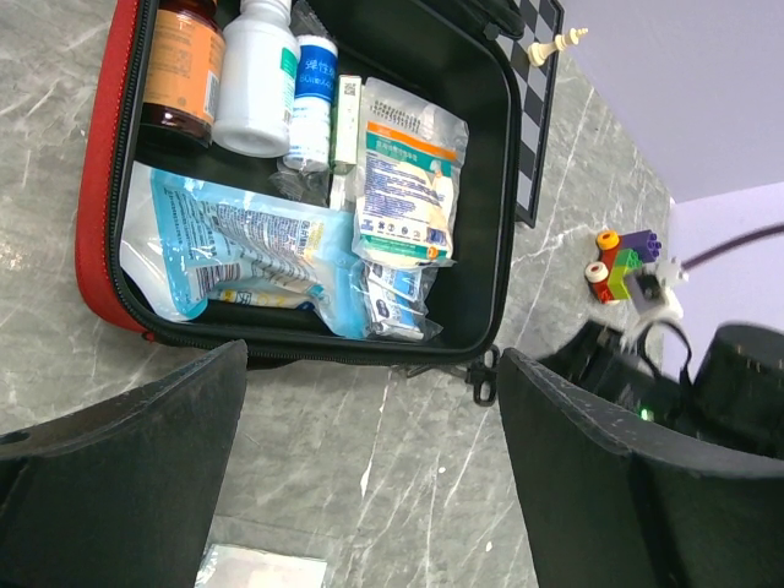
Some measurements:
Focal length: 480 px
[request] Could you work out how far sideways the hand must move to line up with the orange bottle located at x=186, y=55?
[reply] left 9.9 centimetres
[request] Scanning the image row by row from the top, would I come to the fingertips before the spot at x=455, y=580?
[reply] yes
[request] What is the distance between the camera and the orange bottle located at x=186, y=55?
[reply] 23.9 centimetres
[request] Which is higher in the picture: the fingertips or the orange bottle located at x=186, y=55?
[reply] the orange bottle located at x=186, y=55
